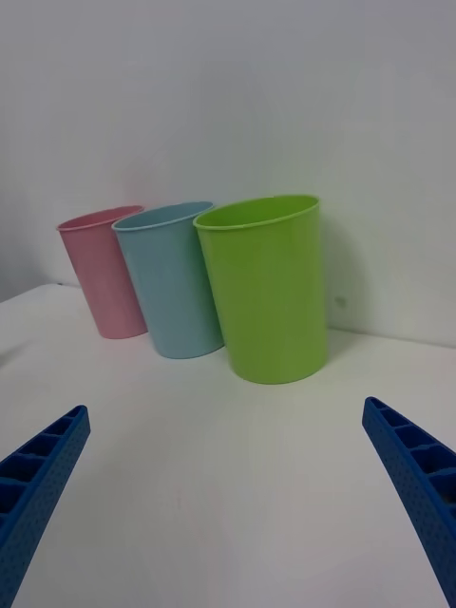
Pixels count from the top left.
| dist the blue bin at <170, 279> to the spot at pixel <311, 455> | 30.3 centimetres |
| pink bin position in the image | <100, 275> |
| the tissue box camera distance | no tissue box in this image |
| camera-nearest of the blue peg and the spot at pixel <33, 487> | not found |
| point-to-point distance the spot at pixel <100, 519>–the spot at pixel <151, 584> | 9.1 centimetres |
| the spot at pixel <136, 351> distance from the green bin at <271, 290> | 32.2 centimetres |
